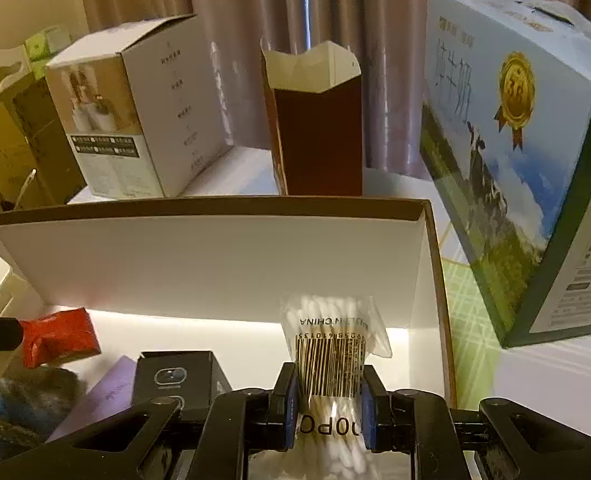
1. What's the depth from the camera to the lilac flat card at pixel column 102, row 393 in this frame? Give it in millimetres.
259
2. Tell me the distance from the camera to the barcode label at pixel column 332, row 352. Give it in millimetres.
132
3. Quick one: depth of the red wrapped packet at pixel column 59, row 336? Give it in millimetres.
289
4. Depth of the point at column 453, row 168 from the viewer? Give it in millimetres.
346
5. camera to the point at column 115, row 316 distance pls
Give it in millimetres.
328
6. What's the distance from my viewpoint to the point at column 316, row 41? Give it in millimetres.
1134
